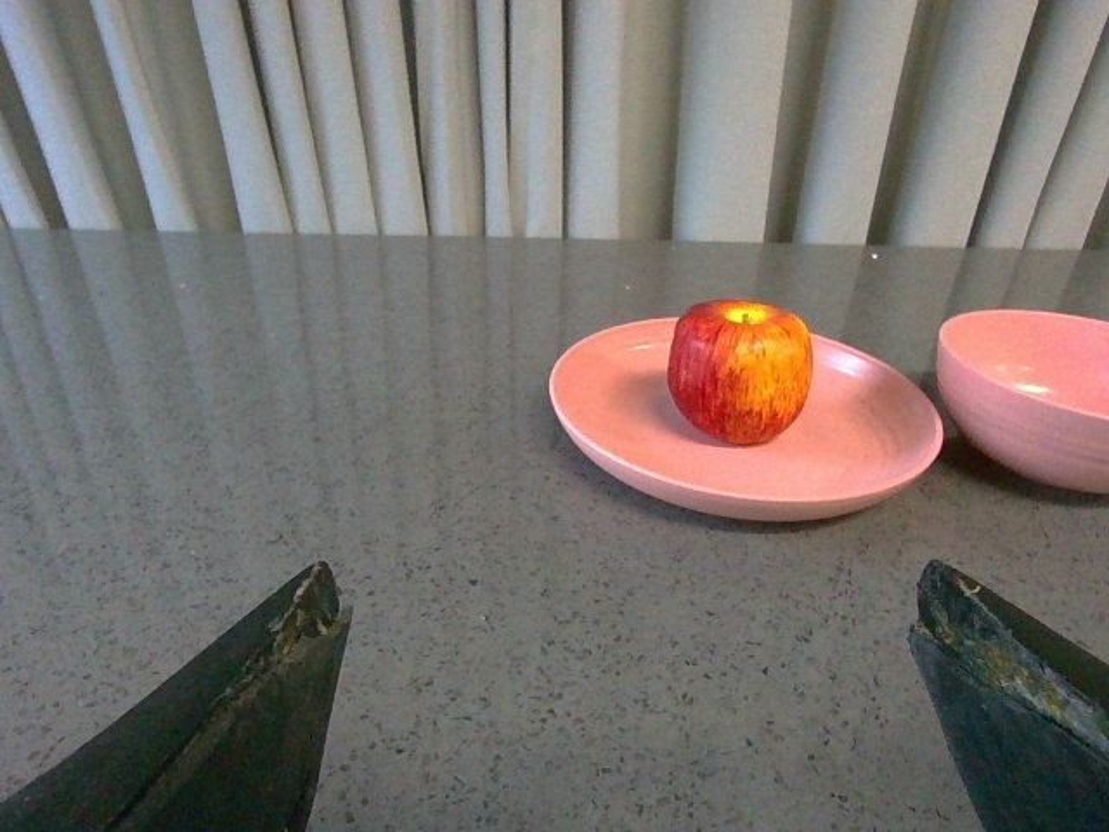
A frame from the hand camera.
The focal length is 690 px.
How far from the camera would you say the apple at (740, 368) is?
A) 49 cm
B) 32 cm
B

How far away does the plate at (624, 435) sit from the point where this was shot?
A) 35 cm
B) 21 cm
A

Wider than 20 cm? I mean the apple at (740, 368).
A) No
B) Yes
A

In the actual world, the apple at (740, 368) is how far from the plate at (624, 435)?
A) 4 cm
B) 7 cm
B

